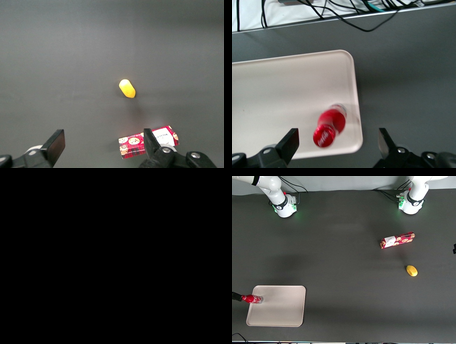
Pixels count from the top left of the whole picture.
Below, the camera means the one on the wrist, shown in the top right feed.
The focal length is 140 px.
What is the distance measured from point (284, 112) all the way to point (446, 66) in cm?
45.2

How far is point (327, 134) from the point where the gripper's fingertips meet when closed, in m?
0.024

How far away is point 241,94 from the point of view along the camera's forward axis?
1.182ft

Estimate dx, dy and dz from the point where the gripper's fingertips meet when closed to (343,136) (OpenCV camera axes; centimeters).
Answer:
(0.4, 8.4, 19.8)

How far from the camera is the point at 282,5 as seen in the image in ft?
1.227

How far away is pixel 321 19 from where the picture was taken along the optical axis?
14.71 inches

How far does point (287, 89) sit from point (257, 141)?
6.31 inches

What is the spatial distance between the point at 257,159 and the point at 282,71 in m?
0.304

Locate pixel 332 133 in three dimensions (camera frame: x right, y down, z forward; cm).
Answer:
(-1.6, 6.4, 17.5)

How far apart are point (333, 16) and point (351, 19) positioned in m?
0.051

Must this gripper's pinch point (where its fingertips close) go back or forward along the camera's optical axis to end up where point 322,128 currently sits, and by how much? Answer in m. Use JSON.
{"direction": "forward", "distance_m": 0.021}

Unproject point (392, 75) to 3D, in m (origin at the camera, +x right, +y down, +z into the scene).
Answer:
(0.125, -0.023, 0.360)

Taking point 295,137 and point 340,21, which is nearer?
point 295,137

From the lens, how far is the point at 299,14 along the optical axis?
37.3 cm

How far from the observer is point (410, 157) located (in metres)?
0.089

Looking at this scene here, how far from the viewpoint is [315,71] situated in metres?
0.361

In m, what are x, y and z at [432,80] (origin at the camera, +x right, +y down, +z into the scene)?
(0.234, -0.011, 0.359)

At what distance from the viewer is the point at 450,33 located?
0.364m

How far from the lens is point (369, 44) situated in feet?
1.196

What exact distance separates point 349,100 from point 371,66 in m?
0.106

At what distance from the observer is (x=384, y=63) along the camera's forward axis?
1.187ft

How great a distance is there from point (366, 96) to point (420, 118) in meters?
0.153

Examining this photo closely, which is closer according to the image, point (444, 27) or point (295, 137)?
point (295, 137)

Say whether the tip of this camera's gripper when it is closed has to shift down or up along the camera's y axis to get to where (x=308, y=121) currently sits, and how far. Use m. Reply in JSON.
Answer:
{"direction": "down", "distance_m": 0.046}

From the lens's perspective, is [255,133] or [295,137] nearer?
[295,137]
